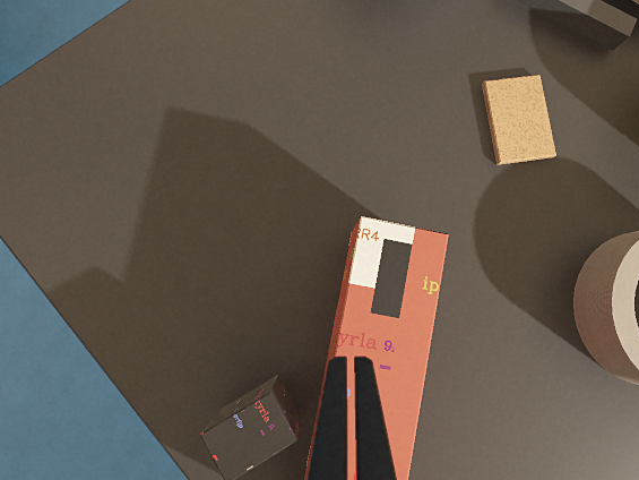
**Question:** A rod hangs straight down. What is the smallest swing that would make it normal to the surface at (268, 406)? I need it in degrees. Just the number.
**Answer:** 0

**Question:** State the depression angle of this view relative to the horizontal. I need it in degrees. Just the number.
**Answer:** 84

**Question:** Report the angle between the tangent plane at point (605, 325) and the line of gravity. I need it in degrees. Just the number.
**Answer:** 0

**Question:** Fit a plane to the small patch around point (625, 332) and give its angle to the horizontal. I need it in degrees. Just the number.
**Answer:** 0

